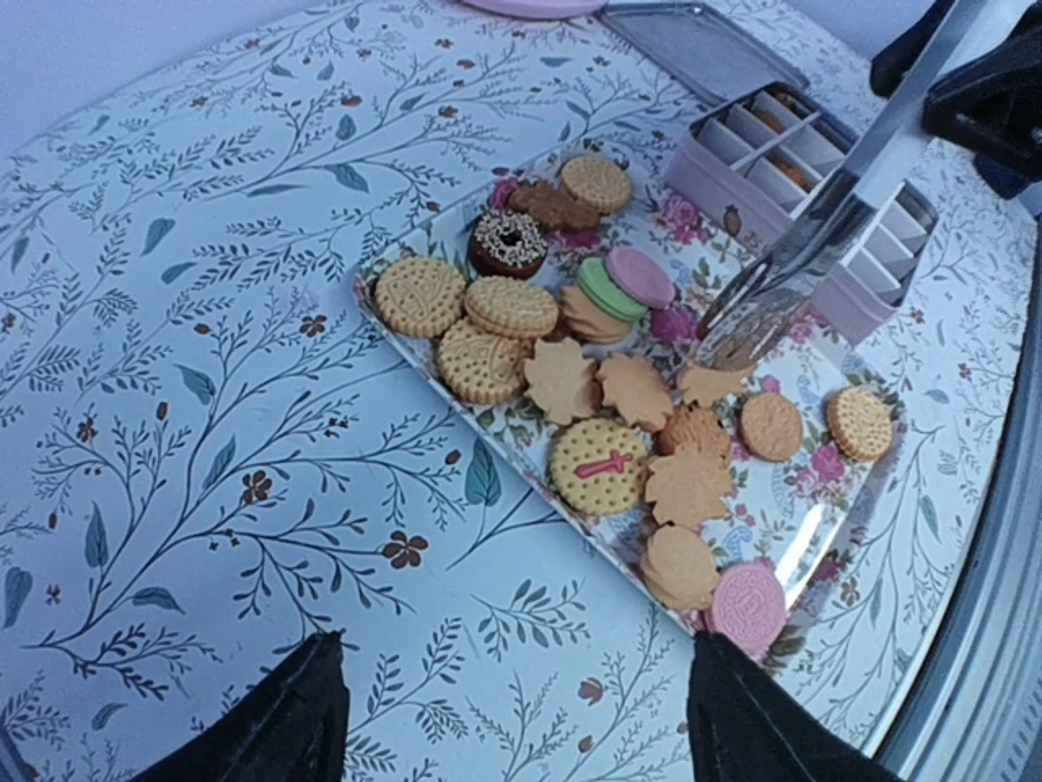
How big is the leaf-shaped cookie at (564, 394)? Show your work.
Physical span: about 3.8 cm
Edges: (557, 343), (568, 422)
Span in the image = sqrt((568 - 557)^2 + (422 - 343)^2) = 80 px
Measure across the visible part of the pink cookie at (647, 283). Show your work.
Physical span: about 4.4 cm
Edges: (609, 252), (670, 301)
Span in the image = sqrt((670 - 609)^2 + (301 - 252)^2) = 78 px
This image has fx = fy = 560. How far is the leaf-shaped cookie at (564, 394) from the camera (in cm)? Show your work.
Depth = focal length * physical span / span in the image = 560 * 3.8 / 80 = 26.6 cm
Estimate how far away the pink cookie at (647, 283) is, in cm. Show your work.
Depth = focal length * physical span / span in the image = 560 * 4.4 / 78 = 31.6 cm
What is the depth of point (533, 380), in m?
0.256
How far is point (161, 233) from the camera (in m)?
0.291
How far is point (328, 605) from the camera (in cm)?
21.9
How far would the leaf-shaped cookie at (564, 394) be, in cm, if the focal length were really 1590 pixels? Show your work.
Depth = focal length * physical span / span in the image = 1590 * 3.8 / 80 = 75.5 cm
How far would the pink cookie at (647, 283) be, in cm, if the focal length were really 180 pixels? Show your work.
Depth = focal length * physical span / span in the image = 180 * 4.4 / 78 = 10.2 cm
